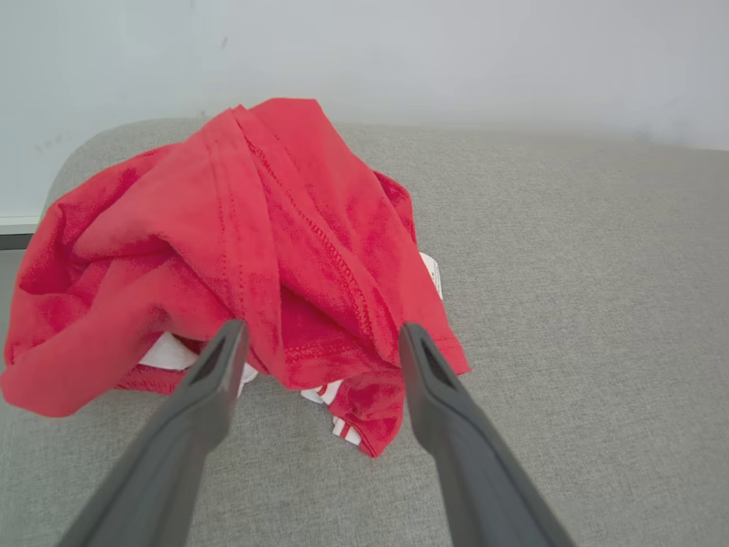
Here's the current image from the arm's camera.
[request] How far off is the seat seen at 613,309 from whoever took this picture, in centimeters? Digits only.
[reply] 26.9
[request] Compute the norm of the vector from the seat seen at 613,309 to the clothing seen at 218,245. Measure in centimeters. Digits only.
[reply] 25.9
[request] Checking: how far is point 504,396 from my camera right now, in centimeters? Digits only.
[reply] 21.9
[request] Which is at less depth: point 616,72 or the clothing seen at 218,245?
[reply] clothing seen at 218,245
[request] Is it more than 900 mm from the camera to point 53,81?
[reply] No.
